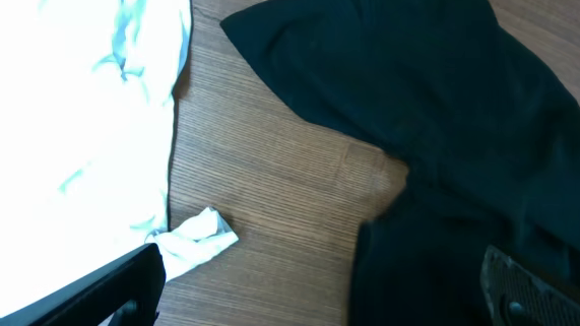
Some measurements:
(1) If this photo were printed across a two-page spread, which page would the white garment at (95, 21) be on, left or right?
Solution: Left.
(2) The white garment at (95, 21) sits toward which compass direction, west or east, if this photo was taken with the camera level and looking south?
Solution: East.
